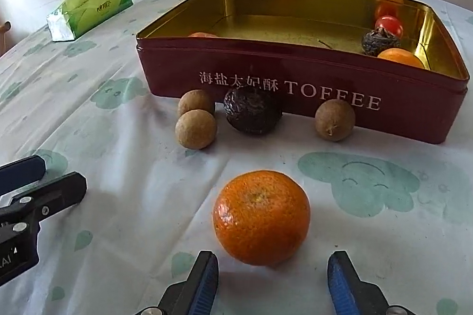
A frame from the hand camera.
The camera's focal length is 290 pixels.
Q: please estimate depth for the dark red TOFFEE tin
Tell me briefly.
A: Around 17.6 centimeters.
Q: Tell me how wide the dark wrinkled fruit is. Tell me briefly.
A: That'd be about 3.5 centimeters.
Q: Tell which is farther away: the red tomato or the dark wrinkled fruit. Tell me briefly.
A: The more distant is the red tomato.
